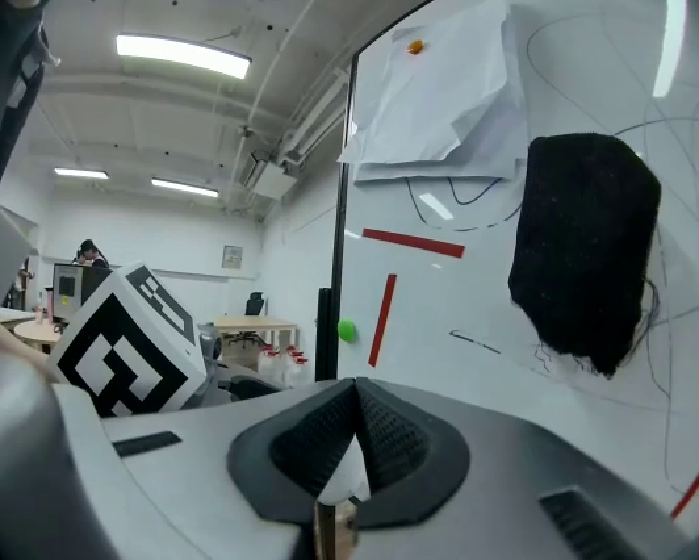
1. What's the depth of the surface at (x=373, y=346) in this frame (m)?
0.213 m
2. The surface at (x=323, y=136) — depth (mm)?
1866 mm
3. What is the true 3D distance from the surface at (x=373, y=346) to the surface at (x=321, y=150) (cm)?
326.7 cm
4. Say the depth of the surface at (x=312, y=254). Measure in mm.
2558 mm
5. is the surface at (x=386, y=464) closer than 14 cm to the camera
yes
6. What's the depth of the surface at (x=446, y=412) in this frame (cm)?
6.6 cm
